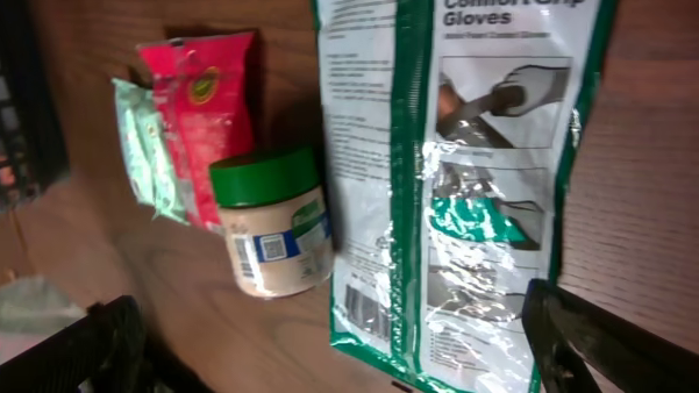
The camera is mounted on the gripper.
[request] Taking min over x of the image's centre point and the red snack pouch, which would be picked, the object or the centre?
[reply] the object
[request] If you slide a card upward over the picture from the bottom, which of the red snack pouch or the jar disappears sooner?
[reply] the jar
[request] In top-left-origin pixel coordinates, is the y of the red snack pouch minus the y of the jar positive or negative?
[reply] negative
